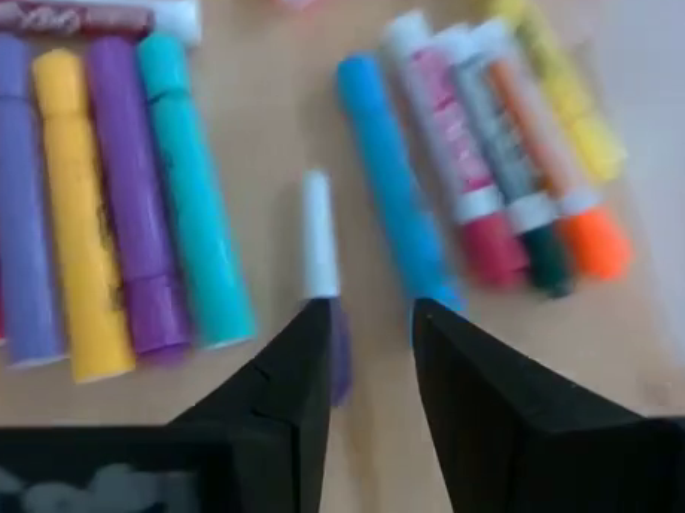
1. Sweeping across the image from its right edge, which of the teal cap at pixel (x=164, y=67) or the purple cap at pixel (x=2, y=52) would the gripper draw level with first?
the teal cap
2. Looking at a see-through print of this image from the printed side, is the teal cap at pixel (x=164, y=67) to the right or left of the purple cap at pixel (x=2, y=52)?
right
